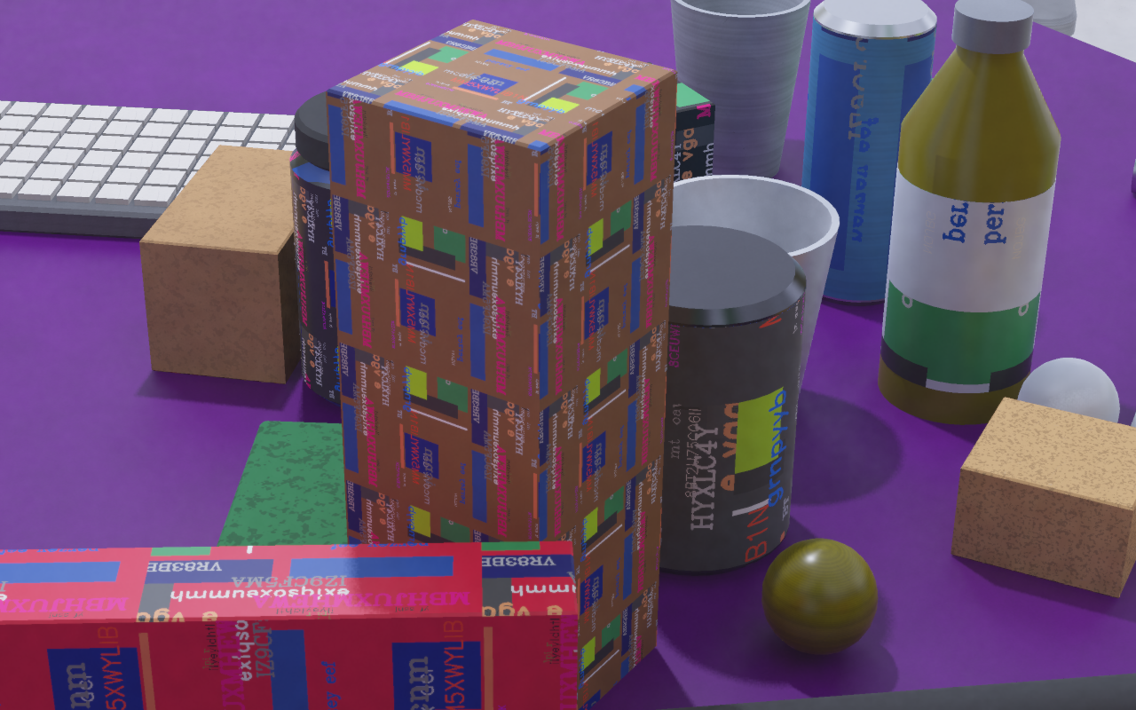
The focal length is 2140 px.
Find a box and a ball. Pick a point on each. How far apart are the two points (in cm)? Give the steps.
Box: pixel (1051, 497), depth ≈ 76.3 cm
Ball: pixel (819, 596), depth ≈ 71.6 cm
Gap in the image plane ≈ 9.3 cm
Depth gap = 76.3 − 71.6 = 4.7 cm
Straight-line distance = √(gap in the image plane² + depth gap²) = √(9.3² + 4.7²) = 10.4 cm
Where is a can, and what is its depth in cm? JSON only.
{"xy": [863, 128], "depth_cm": 92.1}
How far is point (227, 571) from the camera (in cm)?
61.5
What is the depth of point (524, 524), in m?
0.65
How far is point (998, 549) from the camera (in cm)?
78.3
